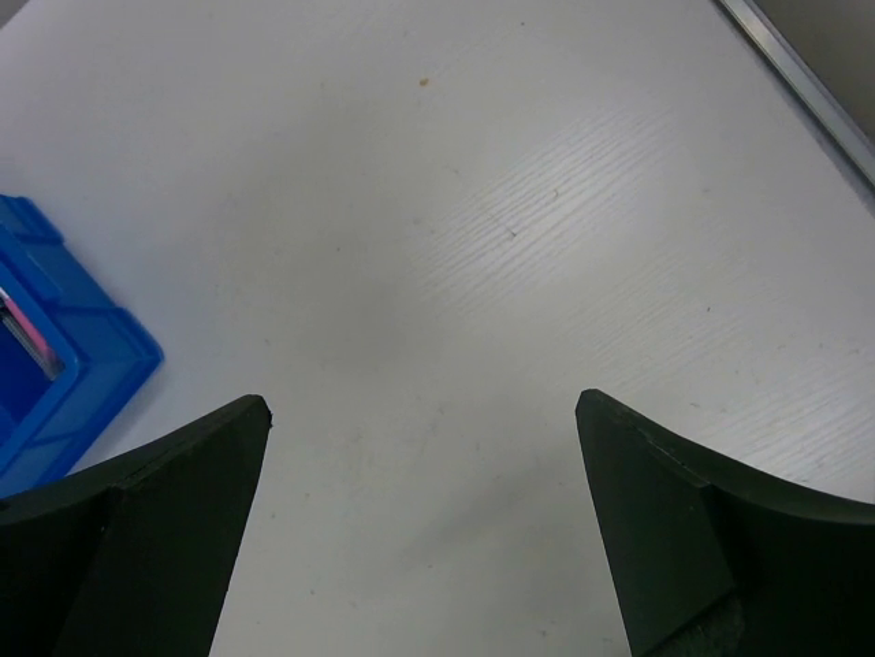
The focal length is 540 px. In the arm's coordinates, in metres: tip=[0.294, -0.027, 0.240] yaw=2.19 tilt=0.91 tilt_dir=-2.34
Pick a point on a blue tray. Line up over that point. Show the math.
Blue tray: pixel (69, 379)
Spot straight below the gripper: (506, 366)
Offset right in the picture ≈ -0.262 m
Offset up in the picture ≈ -0.005 m
Picture right, in the arm's axes = (cos(yaw), sin(yaw)) = (cos(2.19), sin(2.19)) = (-0.580, 0.814)
Picture up, in the arm's axes = (-sin(yaw), cos(yaw)) = (-0.814, -0.580)
Move = offset right × picture right + offset up × picture up = -0.262 × (-0.580, 0.814) + (-0.005) × (-0.814, -0.580) = (0.156, -0.210) m
Goal = tip + move = (0.294, -0.027) + (0.156, -0.210) = (0.450, -0.237) m
Length of the move = √(0.156² + (-0.210)²) = 0.262 m
Already lined up (within 0.02 m)? 0.262 ≥ 0.02, so no
